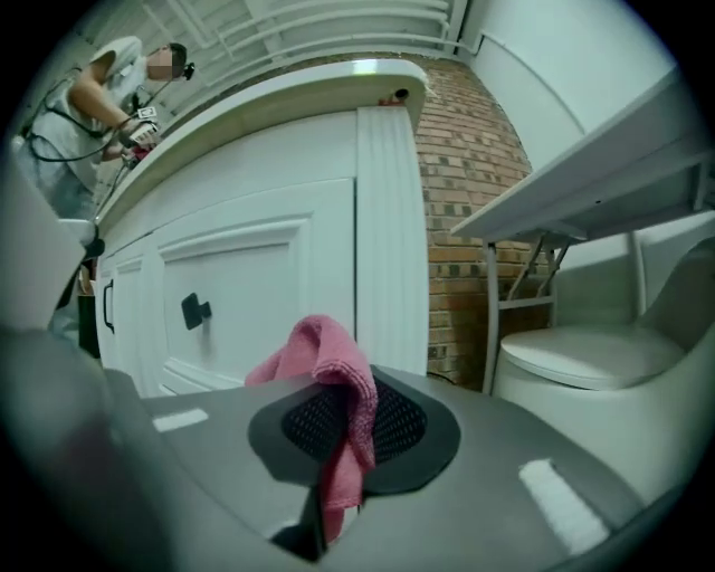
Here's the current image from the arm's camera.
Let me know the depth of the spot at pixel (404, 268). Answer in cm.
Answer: 11.4 centimetres.
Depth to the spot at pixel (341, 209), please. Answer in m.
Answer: 0.119 metres.
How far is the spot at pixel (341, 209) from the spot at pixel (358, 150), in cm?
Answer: 5.9 centimetres.
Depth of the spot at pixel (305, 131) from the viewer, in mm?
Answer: 128 millimetres.
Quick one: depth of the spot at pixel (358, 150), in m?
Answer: 0.121 metres.
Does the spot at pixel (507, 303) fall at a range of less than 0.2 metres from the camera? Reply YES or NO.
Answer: NO.
